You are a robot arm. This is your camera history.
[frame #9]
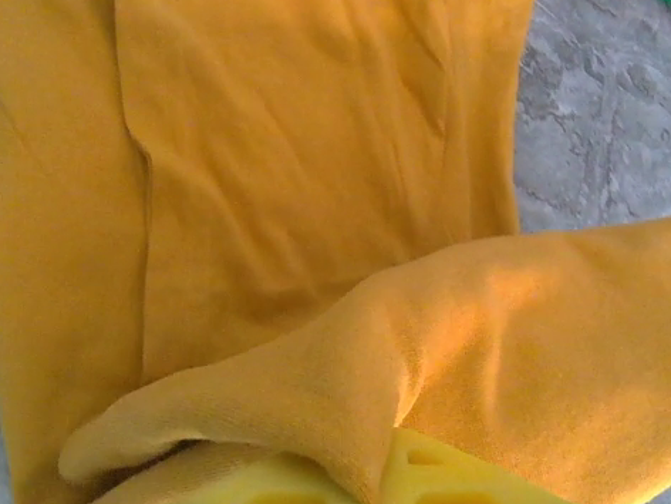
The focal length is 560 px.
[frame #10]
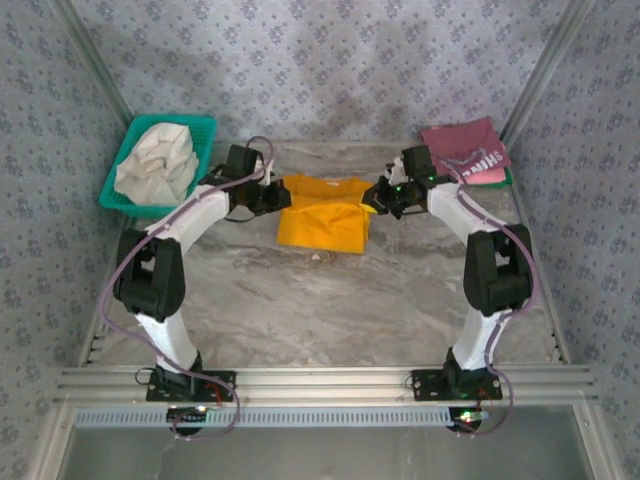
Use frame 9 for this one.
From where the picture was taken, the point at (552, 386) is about 5.4 in away.
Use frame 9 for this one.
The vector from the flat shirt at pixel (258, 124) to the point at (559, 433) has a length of 6.1 in.
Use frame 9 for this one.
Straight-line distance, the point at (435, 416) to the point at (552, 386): 1.3 in.
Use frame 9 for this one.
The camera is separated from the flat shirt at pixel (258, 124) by 8.8 in.
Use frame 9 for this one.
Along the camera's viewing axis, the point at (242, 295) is 8.4 in out.
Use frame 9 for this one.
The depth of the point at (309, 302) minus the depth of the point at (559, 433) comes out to 3.8 in.
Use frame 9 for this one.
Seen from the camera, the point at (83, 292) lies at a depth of 7.5 in.
